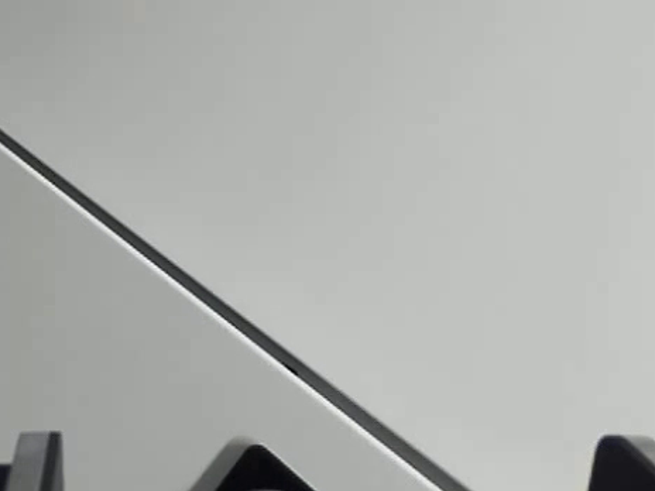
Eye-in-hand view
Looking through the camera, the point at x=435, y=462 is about 16.5 inches away.
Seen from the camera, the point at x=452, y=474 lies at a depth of 16.3 inches.
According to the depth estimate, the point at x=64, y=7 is 25.3 inches from the camera.
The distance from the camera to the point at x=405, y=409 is 17.1 inches.
